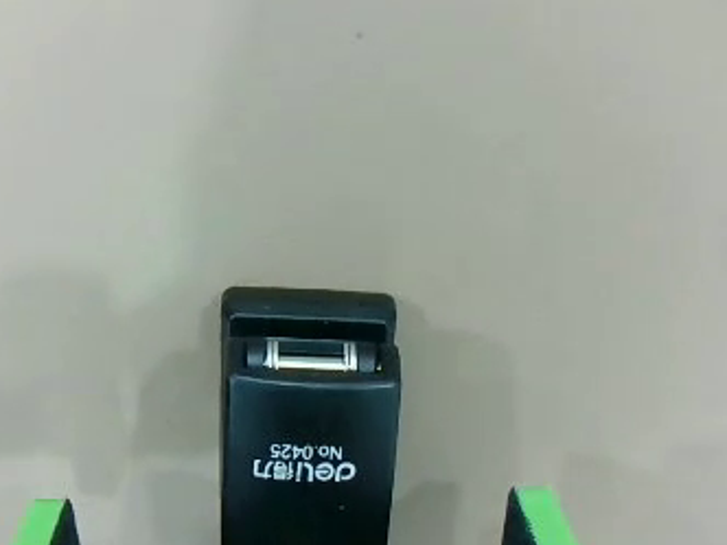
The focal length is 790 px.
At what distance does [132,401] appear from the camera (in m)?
0.156

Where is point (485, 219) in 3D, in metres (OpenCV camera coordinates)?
(0.023, -0.010, 0.148)

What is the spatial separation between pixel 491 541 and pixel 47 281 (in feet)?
0.375

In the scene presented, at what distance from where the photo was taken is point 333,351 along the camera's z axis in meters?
0.134

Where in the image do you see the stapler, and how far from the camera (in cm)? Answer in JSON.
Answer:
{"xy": [309, 471], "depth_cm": 12.4}

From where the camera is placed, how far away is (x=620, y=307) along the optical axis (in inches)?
6.18

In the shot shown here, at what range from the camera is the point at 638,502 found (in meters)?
0.176

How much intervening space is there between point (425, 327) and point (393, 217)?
0.077ft

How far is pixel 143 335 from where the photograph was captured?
0.151 m

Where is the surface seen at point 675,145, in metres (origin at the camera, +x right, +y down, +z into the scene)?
(0.061, -0.024, 0.145)

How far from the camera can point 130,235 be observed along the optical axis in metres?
0.143

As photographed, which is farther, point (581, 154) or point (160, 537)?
point (160, 537)

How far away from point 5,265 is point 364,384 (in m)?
0.074

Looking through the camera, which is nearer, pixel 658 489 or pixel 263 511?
pixel 263 511

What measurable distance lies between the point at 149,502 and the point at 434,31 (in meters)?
0.114

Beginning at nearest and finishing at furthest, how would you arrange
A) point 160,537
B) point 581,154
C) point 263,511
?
point 263,511
point 581,154
point 160,537

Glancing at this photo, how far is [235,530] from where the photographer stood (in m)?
0.125

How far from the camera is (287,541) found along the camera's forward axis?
126 mm
